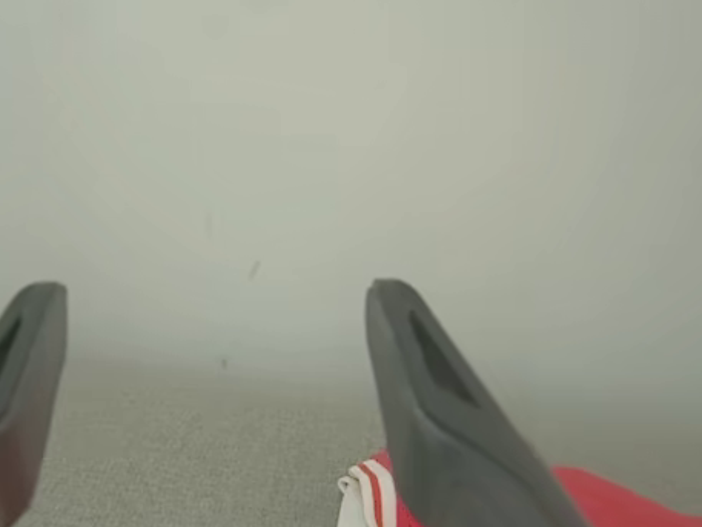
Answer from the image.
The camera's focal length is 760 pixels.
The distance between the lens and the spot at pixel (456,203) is 19 in.
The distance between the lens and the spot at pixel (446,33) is 17 in.
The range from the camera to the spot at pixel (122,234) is 21 in.
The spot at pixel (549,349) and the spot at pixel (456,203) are 5 in apart.
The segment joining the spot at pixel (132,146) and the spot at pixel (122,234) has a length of 3 in.
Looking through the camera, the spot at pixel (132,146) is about 19 in away.
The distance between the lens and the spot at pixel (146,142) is 19 in.
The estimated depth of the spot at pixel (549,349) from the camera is 21 in.
